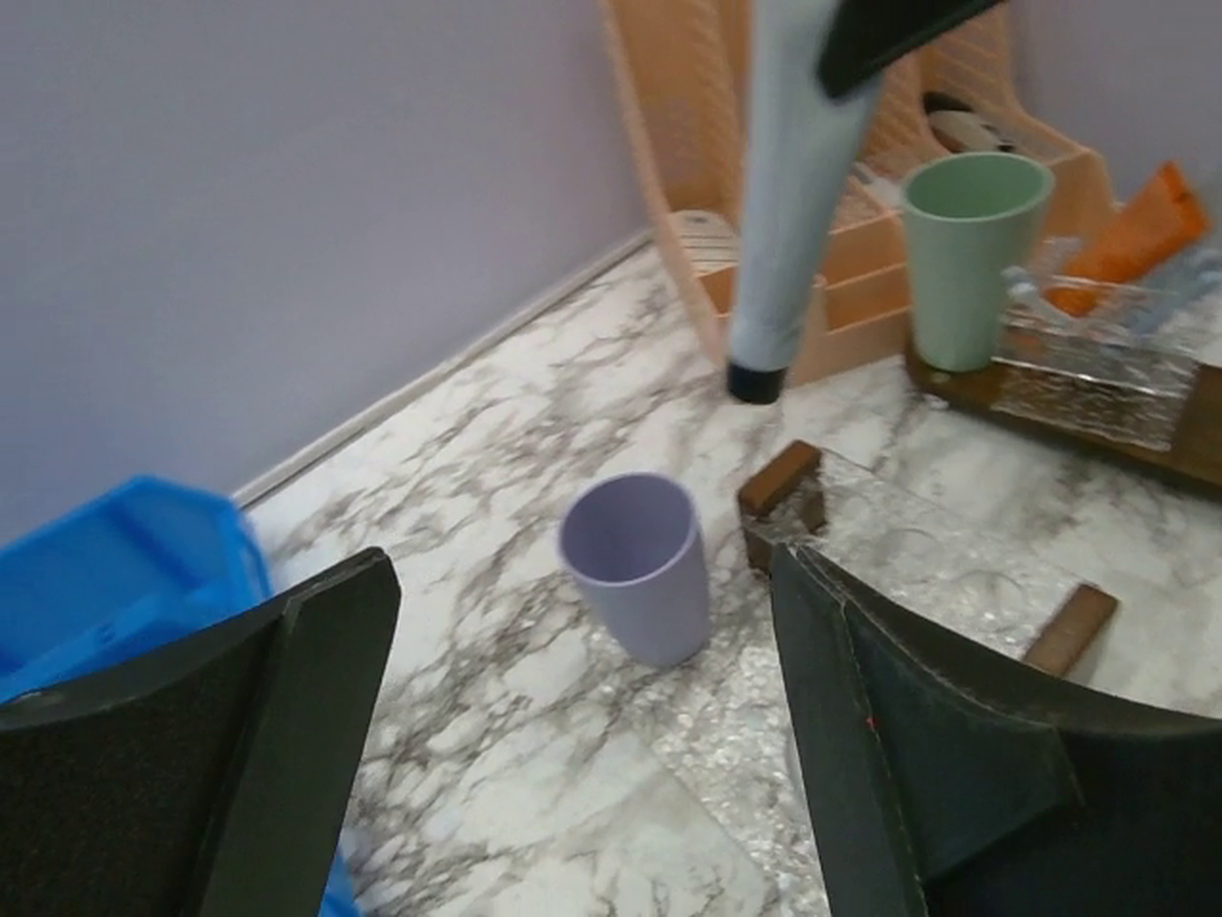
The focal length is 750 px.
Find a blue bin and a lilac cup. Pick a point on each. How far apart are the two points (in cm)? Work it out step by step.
Blue bin: pixel (155, 562), depth ≈ 58.0 cm
Lilac cup: pixel (631, 533), depth ≈ 44.6 cm
Gap across the image ≈ 37.1 cm
Depth gap = 58.0 - 44.6 = 13.4 cm
Straight-line distance = sqrt(gap across the image^2 + depth gap^2) = sqrt(37.1^2 + 13.4^2) = 39.4 cm
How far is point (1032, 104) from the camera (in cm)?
72.5
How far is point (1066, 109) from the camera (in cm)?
70.3
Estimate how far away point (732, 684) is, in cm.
43.9
